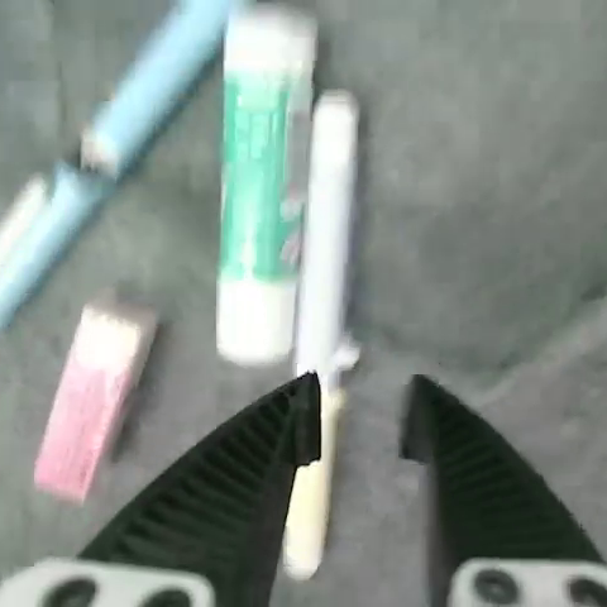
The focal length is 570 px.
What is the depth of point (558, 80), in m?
0.144
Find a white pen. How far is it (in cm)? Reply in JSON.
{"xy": [325, 350], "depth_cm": 15.8}
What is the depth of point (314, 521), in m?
0.177
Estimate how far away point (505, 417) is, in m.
0.172
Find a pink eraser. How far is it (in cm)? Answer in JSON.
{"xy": [114, 334], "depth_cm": 15.0}
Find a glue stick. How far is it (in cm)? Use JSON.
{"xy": [269, 62], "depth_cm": 13.5}
